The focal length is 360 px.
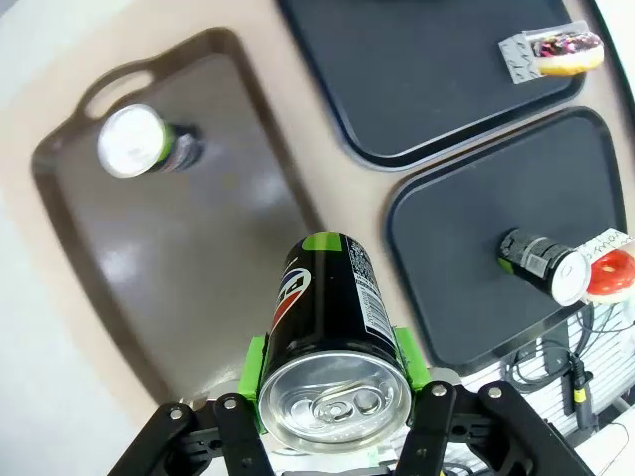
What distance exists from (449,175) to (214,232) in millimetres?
256

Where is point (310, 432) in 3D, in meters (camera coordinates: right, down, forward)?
(-0.002, 0.065, 0.110)

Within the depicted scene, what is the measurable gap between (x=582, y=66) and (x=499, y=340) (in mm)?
342

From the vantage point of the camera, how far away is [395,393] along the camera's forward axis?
10.5 centimetres

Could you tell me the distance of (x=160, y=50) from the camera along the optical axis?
32.5cm

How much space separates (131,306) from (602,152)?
62.7 cm

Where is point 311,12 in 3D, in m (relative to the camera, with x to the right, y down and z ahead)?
(-0.006, -0.230, 0.321)

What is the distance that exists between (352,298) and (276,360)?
0.131ft

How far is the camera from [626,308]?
1.927ft

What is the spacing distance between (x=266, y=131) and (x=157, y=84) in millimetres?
130

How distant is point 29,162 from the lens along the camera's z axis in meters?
0.34

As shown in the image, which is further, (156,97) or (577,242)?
(577,242)

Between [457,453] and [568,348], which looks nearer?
[568,348]

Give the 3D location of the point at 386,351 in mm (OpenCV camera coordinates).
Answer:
(22, 36, 109)

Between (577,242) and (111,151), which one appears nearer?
(111,151)

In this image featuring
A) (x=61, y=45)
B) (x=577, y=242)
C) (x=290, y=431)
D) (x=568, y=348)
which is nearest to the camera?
(x=290, y=431)

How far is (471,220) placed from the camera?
1.240 ft

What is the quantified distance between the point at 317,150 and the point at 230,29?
0.494 feet

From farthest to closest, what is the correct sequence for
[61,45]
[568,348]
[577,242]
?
[568,348] → [577,242] → [61,45]

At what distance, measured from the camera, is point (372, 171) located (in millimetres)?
364

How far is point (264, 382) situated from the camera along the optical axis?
10.5 cm

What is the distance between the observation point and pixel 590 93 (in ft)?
1.13

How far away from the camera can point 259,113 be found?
34.4 cm
